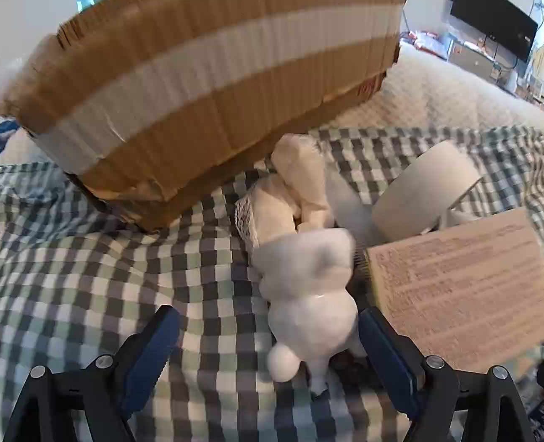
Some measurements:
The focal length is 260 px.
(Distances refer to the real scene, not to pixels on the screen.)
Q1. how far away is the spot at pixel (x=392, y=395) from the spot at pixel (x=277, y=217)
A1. approximately 0.105 metres

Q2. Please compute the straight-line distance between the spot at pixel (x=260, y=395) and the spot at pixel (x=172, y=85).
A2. approximately 0.144 metres

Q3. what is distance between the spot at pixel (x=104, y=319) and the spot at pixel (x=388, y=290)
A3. approximately 0.137 metres

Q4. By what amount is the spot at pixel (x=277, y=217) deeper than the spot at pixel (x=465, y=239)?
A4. approximately 0.040 metres

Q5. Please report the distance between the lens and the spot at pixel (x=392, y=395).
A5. approximately 0.066 metres

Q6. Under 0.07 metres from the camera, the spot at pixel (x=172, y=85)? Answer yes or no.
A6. no

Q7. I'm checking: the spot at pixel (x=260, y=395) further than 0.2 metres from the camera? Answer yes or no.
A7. no

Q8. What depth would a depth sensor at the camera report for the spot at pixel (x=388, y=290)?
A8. approximately 0.104 metres

